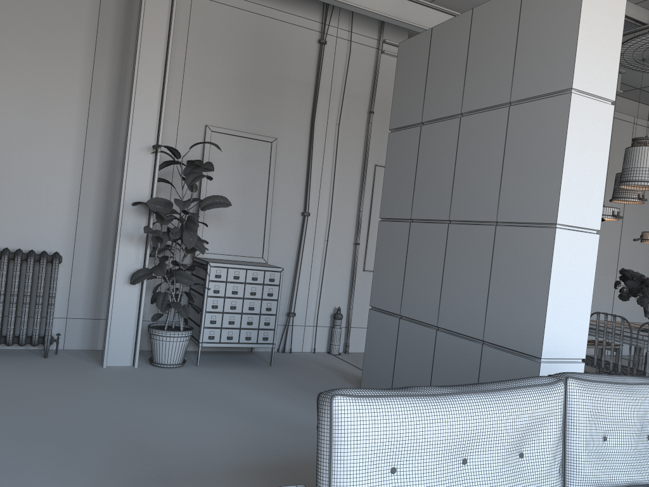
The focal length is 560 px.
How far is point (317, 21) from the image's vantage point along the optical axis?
21.5 feet

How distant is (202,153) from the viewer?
605cm

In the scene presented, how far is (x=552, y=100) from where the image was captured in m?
3.50

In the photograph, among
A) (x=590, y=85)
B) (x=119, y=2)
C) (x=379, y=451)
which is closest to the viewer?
(x=379, y=451)

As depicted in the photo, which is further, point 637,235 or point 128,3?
point 637,235

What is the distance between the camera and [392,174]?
5.08 m

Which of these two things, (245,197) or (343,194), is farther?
(343,194)

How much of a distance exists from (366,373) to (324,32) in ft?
12.8

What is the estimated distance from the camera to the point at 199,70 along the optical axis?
5.98m

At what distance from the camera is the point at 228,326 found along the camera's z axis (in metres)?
5.59

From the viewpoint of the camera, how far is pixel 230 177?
6127 millimetres

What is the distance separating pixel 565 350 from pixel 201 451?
233 centimetres

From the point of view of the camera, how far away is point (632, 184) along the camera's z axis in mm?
5497

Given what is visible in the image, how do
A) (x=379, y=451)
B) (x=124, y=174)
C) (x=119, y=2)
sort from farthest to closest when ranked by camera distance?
(x=119, y=2) > (x=124, y=174) > (x=379, y=451)

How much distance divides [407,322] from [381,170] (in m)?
2.85

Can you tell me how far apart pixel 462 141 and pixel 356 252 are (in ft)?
9.34

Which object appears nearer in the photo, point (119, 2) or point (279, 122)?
point (119, 2)

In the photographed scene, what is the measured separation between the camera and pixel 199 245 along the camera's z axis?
534cm

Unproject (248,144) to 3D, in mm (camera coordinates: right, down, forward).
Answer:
(-839, -1092, 6229)

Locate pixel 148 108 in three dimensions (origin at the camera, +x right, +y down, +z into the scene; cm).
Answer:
(-162, -124, 516)

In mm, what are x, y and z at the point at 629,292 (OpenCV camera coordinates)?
(3098, 499, 5706)

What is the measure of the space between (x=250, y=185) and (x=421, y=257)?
2423 mm

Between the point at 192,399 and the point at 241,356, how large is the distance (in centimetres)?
167
